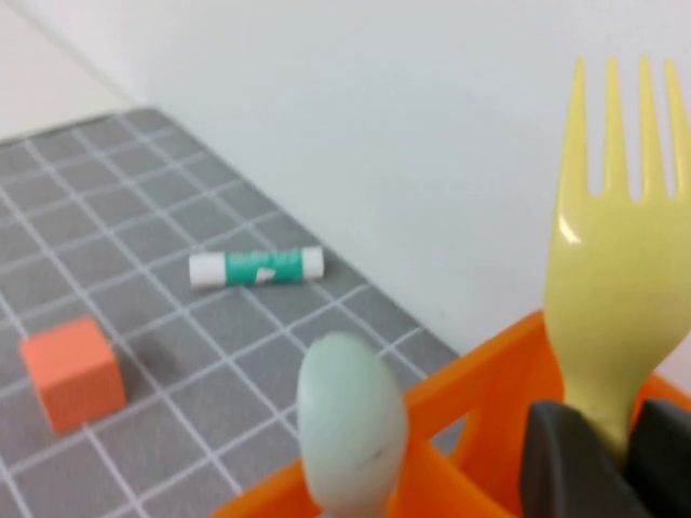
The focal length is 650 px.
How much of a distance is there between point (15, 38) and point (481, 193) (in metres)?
0.548

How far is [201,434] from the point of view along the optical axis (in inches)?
12.49

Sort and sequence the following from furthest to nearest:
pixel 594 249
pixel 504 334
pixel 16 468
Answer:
pixel 16 468
pixel 504 334
pixel 594 249

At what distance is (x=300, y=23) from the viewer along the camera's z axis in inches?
14.64

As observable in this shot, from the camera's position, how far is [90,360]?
1.008 ft

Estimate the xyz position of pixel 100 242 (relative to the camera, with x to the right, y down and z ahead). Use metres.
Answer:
(-0.155, -0.021, 0.421)

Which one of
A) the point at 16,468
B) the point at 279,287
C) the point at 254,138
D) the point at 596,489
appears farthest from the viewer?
the point at 254,138

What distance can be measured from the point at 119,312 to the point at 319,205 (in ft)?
0.465

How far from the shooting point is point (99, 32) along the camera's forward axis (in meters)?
0.589

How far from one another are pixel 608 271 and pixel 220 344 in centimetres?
27.8

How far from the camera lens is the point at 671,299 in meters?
0.108

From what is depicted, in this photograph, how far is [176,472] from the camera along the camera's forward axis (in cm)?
30.1

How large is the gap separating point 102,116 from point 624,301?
1.693ft

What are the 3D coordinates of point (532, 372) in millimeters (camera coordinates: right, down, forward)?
(63, 33, 220)

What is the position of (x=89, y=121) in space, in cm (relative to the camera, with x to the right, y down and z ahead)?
(-20.6, -12.4, 53.4)

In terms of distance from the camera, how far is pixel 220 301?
0.388 meters

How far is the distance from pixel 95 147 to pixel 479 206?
0.322m

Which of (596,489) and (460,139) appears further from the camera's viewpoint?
(460,139)

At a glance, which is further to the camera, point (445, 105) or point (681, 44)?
point (445, 105)

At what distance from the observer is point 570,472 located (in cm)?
8.9

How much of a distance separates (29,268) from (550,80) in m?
0.312

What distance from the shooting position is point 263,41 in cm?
40.6

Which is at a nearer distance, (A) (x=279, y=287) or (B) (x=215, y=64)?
(A) (x=279, y=287)
